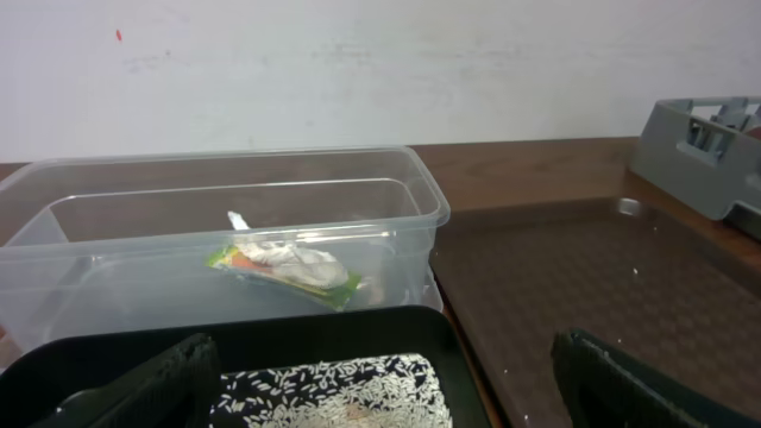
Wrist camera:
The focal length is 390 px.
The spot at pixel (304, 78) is 98 mm above the tabletop.
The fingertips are 159 mm off the tabletop.
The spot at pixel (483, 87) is 87 mm above the tabletop.
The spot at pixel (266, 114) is 47 mm above the tabletop.
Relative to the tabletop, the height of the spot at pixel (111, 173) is 80 mm.
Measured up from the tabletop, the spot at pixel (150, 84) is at 89 mm.
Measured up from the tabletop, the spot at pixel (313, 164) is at 82 mm.
